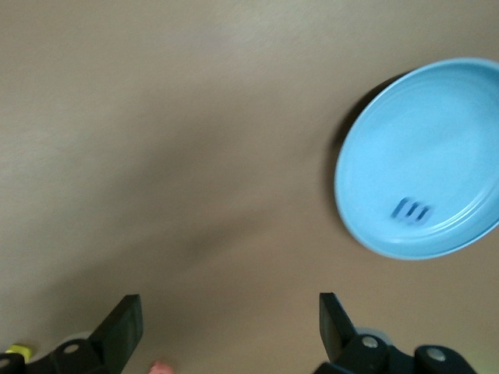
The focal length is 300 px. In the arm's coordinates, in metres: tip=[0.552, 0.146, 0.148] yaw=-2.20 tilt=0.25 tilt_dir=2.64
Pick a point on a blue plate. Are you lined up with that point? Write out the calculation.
Blue plate: at (416, 178)
Going straight down, the gripper lands at: (233, 193)
Gap right in the picture: about 0.189 m
Gap up in the picture: about 0.011 m
Picture right, in the arm's axes = (cos(yaw), sin(yaw)) = (cos(-2.20), sin(-2.20)) = (-0.589, -0.808)
Picture up, in the arm's axes = (-sin(yaw), cos(yaw)) = (0.808, -0.589)
Move = gap right * picture right + gap up * picture up = 0.189 * (-0.589, -0.808) + 0.011 * (0.808, -0.589) = (-0.102, -0.159) m
New position = tip + move = (0.552, 0.146) + (-0.102, -0.159) = (0.450, -0.013) m
Distance to move = sqrt((-0.102)^2 + (-0.159)^2) = 0.189 m
Lined up (within 0.02 m)? 0.189 >= 0.02, so no
